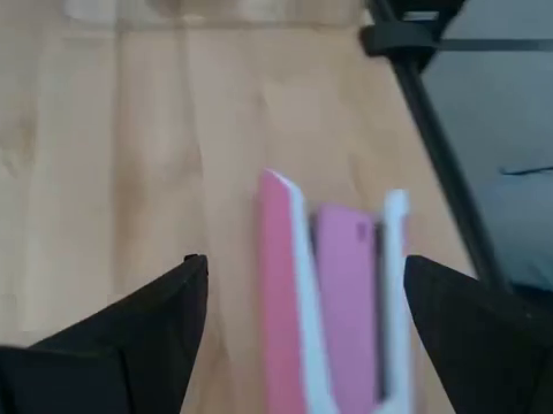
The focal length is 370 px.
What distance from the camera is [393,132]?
0.811 feet

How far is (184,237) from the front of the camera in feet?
0.642

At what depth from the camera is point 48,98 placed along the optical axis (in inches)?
8.48

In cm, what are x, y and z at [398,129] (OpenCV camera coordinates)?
(8.1, -5.2, 24.9)

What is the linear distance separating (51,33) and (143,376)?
0.818 feet

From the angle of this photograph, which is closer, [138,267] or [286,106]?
[138,267]

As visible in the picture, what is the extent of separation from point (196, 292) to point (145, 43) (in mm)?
209

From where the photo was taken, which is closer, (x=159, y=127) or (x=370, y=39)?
(x=159, y=127)

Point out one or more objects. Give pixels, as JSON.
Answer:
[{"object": "stapler", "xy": [331, 311]}]

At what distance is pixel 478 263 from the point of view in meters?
0.217

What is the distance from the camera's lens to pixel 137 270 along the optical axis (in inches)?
7.28

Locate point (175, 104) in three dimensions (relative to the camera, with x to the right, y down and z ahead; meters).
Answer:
(-0.062, -0.063, 0.228)

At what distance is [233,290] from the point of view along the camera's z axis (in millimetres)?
189

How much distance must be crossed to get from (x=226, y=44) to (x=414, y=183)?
0.510 ft

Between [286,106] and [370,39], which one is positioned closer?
[286,106]

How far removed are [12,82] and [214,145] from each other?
12.4 centimetres

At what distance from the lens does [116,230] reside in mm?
191

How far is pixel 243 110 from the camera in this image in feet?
0.768
